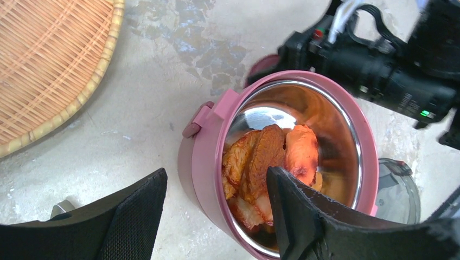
Query: Tell the distance of the fingers tips to the orange woven tray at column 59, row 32. Roughly is fine. Answer in a sentence.
Result: The gap is 24 centimeters.
